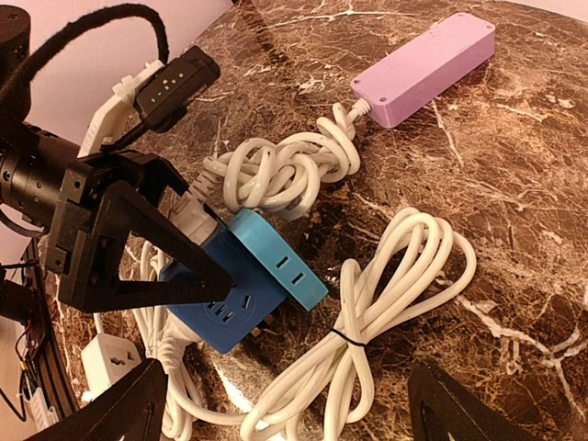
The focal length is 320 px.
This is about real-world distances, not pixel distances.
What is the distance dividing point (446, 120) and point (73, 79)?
63.3 centimetres

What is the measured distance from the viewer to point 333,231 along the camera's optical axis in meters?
0.234

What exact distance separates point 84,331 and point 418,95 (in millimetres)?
440

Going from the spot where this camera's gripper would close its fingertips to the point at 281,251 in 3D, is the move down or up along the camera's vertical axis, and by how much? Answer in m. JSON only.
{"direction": "up", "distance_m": 0.037}

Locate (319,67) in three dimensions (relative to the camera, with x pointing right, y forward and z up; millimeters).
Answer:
(39, 334, 178)

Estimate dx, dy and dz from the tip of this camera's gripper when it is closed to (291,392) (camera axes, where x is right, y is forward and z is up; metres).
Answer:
(0.003, 0.060, -0.041)

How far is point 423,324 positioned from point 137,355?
0.252 meters

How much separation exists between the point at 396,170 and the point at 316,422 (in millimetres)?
191

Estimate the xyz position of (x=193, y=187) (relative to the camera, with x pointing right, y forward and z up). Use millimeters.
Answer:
(-57, 191, 21)

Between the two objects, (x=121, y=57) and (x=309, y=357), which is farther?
(x=121, y=57)

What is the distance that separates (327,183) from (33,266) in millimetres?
557

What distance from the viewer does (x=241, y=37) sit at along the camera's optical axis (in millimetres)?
472

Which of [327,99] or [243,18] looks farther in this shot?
[243,18]

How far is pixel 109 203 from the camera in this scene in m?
0.119

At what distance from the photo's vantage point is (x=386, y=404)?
0.535 feet

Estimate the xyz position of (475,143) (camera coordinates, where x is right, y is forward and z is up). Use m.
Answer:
(0.149, 0.211, 0.060)

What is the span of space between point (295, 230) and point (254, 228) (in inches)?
3.77

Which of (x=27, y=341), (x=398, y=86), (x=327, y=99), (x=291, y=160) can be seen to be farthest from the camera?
(x=27, y=341)

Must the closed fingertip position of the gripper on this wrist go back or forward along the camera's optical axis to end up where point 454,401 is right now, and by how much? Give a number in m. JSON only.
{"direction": "back", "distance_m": 0.030}

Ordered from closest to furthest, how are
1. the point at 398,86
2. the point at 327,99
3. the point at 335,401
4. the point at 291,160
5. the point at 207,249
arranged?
the point at 335,401
the point at 207,249
the point at 291,160
the point at 398,86
the point at 327,99

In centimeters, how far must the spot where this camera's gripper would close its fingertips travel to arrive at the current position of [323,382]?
7.6

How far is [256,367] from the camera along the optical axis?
0.211 meters

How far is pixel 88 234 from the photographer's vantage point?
4.74 inches

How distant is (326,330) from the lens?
0.203 meters

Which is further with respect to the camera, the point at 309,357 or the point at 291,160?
the point at 291,160

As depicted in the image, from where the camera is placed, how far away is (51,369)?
1.047ft

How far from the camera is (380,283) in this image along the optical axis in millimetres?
198
